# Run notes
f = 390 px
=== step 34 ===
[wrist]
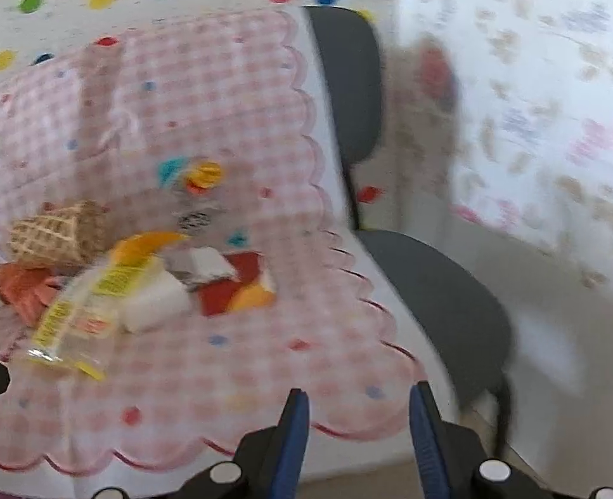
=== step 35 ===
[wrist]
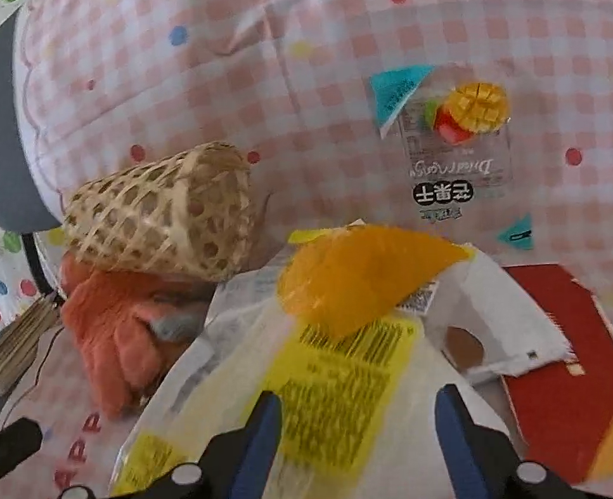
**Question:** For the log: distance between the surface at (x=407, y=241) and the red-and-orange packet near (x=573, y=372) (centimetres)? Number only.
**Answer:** 10.6

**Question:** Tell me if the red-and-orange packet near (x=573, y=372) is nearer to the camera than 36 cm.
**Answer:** yes

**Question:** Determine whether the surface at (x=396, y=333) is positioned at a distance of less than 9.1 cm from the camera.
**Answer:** no

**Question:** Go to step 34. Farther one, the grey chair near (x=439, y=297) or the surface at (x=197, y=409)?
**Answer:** grey chair near (x=439, y=297)

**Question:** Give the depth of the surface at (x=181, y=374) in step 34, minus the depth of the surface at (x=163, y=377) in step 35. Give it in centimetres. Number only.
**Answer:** 10.2

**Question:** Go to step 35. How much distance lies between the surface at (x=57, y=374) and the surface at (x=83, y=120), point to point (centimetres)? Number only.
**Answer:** 21.5

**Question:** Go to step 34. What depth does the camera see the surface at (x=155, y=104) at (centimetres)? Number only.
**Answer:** 49.4

